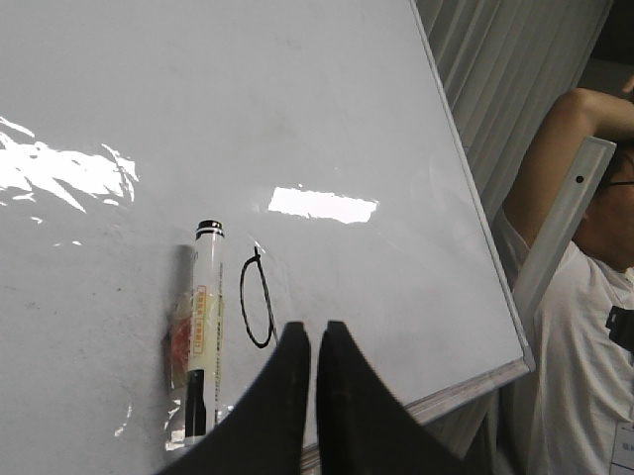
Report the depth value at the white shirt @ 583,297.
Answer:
about 80.9 cm
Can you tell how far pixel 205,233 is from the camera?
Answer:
about 26.4 cm
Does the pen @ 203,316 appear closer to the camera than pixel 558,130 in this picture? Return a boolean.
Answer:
true
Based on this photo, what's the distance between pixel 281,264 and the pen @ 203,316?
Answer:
about 9.0 cm
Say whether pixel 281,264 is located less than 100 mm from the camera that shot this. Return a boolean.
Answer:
false
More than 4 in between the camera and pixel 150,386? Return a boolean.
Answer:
true
